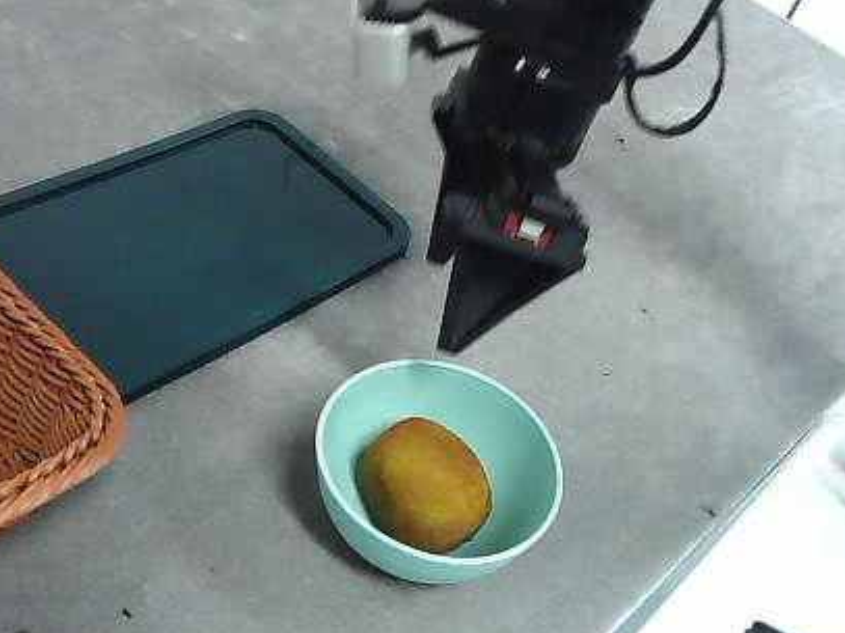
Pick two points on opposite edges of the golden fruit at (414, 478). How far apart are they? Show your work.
Actual size ≈ 6.8 cm
Edges: (374, 438), (473, 537)
Apparent size = sqrt((473 - 374)^2 + (537 - 438)^2) = 140 px
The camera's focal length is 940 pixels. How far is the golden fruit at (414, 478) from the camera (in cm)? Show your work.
Distance = focal length * actual size / apparent size = 940 * 6.8 / 140 = 45.7 cm
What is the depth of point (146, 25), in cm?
71.2
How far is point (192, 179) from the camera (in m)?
0.608
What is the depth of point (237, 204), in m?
0.603
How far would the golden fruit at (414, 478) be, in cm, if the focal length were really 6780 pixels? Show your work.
Distance = focal length * actual size / apparent size = 6780 * 6.8 / 140 = 329.3 cm
